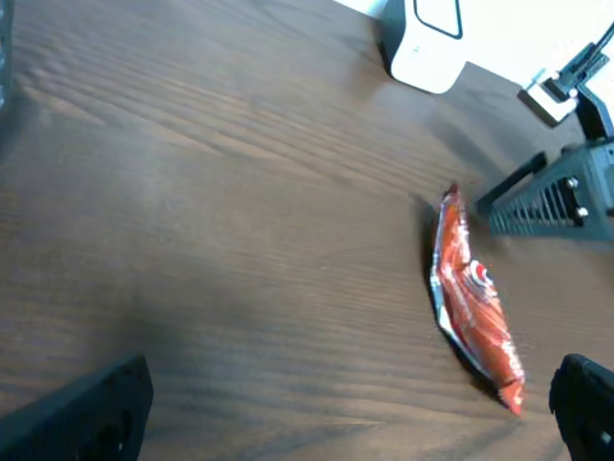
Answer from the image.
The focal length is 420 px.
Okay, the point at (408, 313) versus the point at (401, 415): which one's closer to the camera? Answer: The point at (401, 415).
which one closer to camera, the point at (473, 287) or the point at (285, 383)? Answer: the point at (285, 383)
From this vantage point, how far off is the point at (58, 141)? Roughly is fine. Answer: The depth is 262 mm.
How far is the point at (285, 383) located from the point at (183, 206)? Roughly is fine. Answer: It's about 124 mm.
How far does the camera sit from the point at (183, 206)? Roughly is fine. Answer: The point at (183, 206) sits about 267 mm away.
